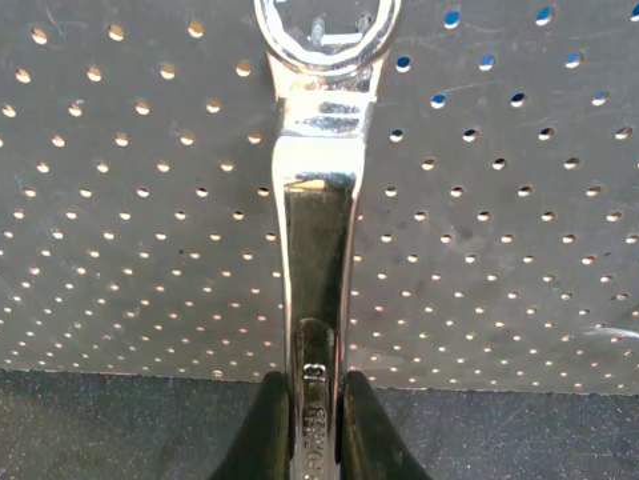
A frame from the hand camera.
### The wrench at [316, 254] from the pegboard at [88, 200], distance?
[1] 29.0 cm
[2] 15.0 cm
[2] 15.0 cm

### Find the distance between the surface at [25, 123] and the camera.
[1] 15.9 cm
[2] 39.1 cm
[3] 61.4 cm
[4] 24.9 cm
[1] 15.9 cm

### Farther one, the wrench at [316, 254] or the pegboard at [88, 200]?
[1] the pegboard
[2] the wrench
[1] the pegboard

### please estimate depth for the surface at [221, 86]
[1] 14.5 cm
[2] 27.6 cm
[1] 14.5 cm

